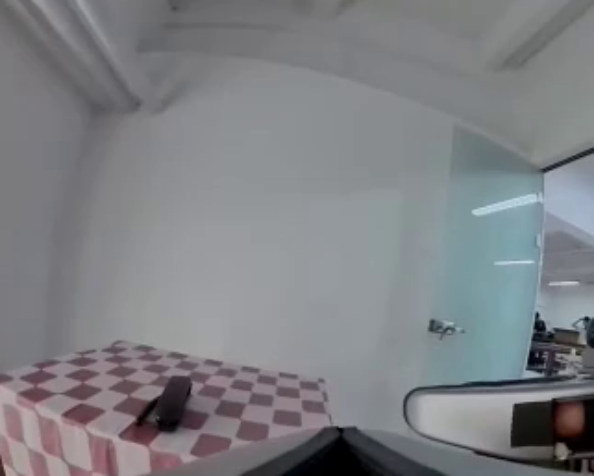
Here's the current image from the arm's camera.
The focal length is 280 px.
farther object (the spot at (406,256) | the spot at (557,225)):
The spot at (557,225)
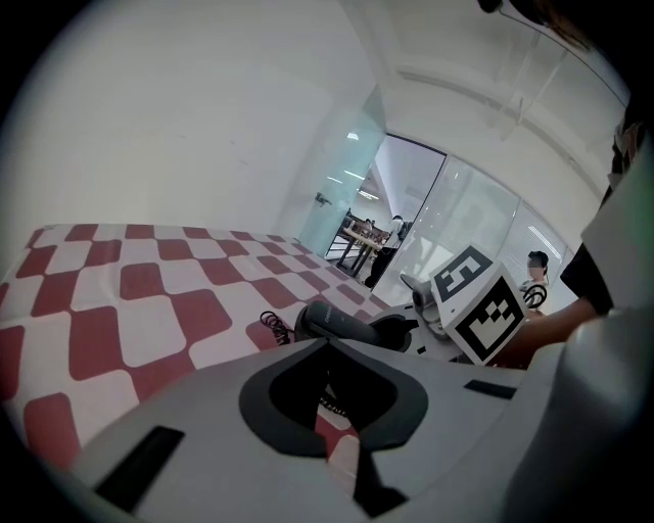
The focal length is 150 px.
farther object (the spot at (362,231) | the spot at (219,339)):
The spot at (362,231)
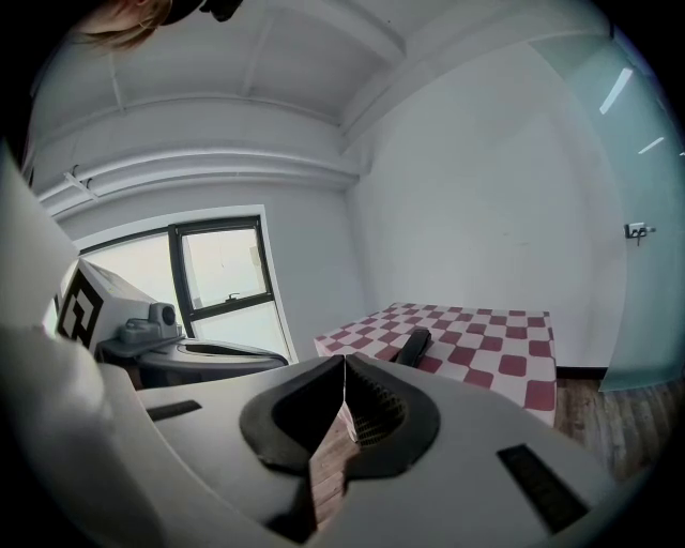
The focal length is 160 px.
farther object (the spot at (244,313) | the spot at (227,209)):
The spot at (244,313)
